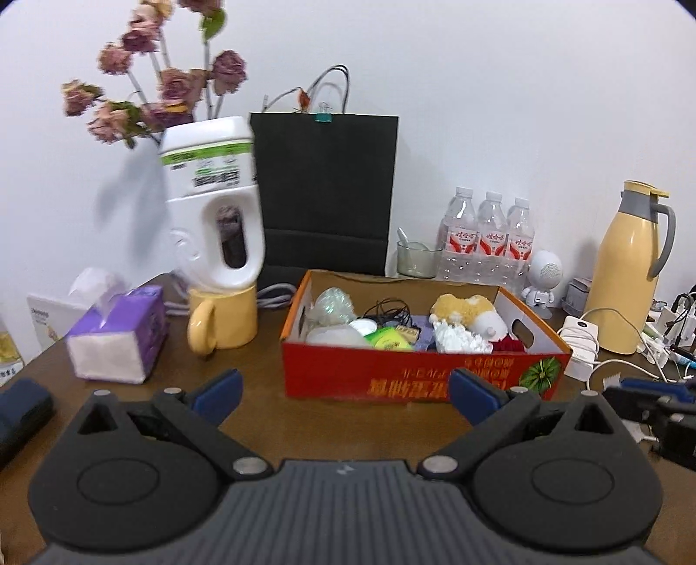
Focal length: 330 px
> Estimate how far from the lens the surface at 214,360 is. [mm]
373mm
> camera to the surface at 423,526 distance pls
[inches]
1.7in
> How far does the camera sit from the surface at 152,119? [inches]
15.1in
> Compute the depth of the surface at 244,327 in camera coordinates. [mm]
405mm
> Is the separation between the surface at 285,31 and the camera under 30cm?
no
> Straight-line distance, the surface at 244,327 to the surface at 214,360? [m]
0.060m
